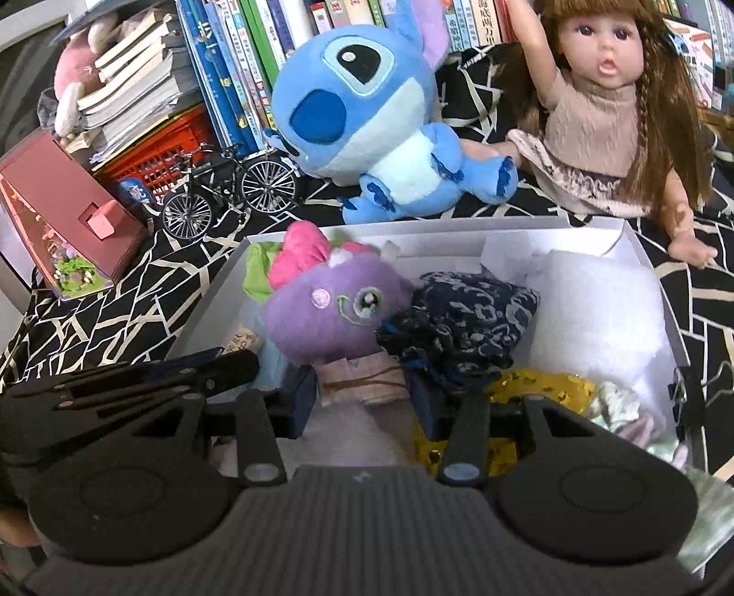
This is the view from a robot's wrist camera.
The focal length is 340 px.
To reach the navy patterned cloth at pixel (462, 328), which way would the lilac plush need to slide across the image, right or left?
right
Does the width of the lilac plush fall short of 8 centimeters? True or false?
true
